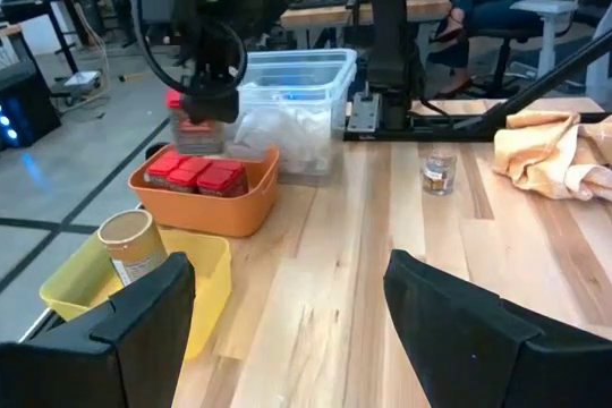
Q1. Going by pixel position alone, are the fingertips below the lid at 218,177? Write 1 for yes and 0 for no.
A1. 1

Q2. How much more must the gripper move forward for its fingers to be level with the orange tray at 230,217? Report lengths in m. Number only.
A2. 0.368

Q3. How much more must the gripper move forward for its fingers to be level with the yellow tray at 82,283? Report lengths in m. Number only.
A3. 0.298

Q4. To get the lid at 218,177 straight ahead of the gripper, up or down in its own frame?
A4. down

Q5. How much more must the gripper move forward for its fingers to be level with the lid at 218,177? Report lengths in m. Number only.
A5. 0.396

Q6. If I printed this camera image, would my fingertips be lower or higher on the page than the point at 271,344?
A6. higher

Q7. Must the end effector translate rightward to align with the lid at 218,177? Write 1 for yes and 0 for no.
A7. 0

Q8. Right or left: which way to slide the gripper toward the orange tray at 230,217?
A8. left

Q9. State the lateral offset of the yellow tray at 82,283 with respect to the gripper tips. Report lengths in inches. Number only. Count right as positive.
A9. -8.9

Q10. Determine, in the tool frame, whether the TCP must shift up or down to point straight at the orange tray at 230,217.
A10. down

